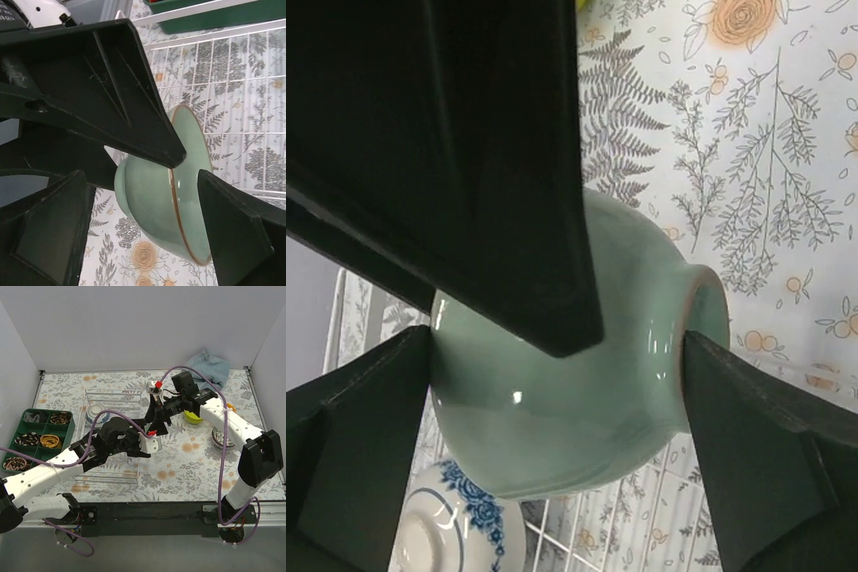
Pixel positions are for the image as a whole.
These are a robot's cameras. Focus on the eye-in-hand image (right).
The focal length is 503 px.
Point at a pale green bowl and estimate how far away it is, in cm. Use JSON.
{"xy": [557, 428], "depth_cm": 13.7}
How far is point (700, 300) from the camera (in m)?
0.160
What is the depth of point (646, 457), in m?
0.155
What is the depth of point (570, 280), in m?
0.097
